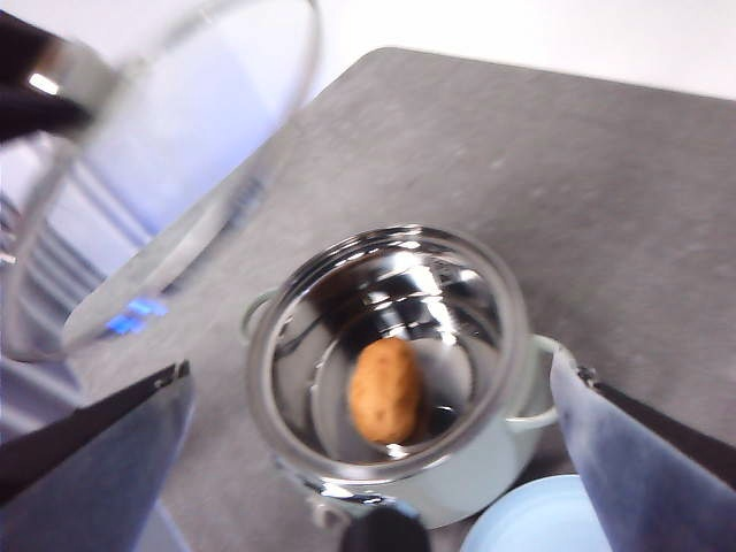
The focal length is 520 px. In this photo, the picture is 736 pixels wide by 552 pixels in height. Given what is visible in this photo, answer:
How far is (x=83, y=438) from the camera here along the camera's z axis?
87 mm

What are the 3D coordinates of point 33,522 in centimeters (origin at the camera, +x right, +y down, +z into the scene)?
(-4.8, 3.5, 7.3)

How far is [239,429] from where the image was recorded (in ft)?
1.877

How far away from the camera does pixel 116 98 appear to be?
10.56 inches

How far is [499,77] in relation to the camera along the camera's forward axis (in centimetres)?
81.2

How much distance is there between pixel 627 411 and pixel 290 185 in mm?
757

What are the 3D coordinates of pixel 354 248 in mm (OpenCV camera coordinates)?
(-21, -23, 479)

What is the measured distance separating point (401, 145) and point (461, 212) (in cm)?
18.7

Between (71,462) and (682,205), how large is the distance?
614 millimetres

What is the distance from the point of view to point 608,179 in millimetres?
612

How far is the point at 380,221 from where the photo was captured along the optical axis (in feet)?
2.293

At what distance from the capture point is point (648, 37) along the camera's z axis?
2.111 feet

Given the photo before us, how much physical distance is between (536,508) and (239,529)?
0.279m

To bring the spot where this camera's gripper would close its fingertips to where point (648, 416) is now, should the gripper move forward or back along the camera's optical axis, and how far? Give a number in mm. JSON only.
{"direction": "back", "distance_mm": 33}

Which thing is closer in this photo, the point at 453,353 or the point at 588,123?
the point at 453,353

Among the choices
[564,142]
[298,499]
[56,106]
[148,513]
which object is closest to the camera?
[148,513]

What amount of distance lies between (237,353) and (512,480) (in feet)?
1.200

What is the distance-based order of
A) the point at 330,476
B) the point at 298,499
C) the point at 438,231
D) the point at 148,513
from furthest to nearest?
the point at 298,499
the point at 438,231
the point at 330,476
the point at 148,513

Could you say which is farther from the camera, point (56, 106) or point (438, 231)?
point (438, 231)

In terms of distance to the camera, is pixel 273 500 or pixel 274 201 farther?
pixel 274 201

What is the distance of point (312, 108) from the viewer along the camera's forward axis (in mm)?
944

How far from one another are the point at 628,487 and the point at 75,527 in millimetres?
96

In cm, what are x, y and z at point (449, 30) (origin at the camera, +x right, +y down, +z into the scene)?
(11.9, -40.6, 86.6)

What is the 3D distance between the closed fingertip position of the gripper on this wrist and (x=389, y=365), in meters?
0.308

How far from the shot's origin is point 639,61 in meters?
0.676

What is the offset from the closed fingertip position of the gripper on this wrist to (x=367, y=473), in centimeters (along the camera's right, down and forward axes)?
(-0.7, 11.1, 22.3)

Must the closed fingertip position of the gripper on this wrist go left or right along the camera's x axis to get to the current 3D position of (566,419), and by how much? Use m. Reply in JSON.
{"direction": "right", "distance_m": 0.044}
